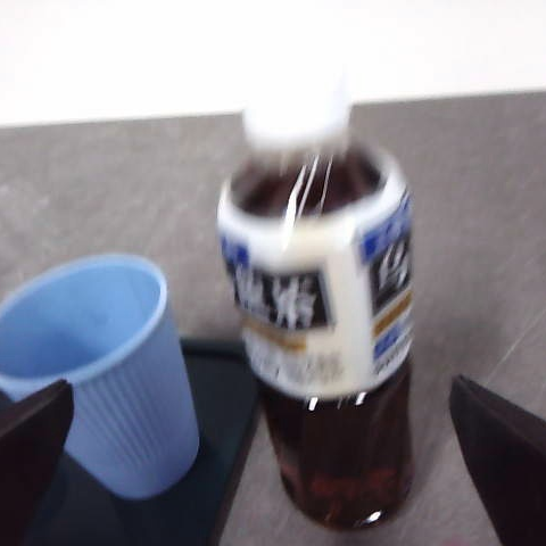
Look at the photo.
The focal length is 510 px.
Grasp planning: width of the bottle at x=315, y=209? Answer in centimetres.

about 5.8 cm

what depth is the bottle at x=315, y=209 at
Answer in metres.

about 0.143 m

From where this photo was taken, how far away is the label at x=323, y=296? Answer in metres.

about 0.152 m

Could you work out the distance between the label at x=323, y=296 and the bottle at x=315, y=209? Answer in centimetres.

about 2.7 cm

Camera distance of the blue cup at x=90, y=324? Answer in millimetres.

about 259 mm

